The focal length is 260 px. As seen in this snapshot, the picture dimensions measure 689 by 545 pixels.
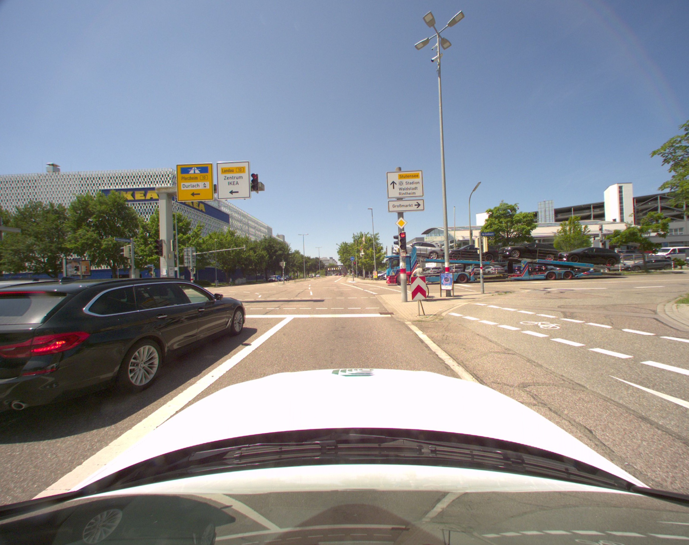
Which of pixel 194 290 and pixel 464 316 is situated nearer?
pixel 194 290

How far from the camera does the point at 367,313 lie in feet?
29.8

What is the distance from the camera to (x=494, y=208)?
2727cm

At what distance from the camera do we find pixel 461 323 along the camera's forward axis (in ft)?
23.5

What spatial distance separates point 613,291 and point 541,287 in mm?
3980

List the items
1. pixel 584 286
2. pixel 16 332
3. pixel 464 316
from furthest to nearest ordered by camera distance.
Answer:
pixel 584 286 → pixel 464 316 → pixel 16 332

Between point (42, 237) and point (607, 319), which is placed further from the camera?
point (42, 237)

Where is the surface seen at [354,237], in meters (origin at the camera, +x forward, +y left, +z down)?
(71.19, -1.45, -9.20)

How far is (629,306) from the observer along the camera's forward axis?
908 centimetres

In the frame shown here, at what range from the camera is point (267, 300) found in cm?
1444

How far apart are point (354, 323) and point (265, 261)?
237 feet

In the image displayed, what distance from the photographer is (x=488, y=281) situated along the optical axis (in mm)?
25799

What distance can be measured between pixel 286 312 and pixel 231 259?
190 feet

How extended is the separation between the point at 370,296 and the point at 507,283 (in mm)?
13522

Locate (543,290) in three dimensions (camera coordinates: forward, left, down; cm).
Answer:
(1526, -1149, 112)

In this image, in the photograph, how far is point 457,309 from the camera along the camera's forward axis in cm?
965

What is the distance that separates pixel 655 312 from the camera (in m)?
7.99

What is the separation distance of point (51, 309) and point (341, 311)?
788cm

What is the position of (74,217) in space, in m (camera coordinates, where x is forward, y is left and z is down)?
(47.81, 51.02, -9.73)

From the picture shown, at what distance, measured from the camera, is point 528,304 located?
10322 millimetres

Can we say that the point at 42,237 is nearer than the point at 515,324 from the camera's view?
No

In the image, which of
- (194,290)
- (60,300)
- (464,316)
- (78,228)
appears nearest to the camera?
(60,300)

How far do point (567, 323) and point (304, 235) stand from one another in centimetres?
5369
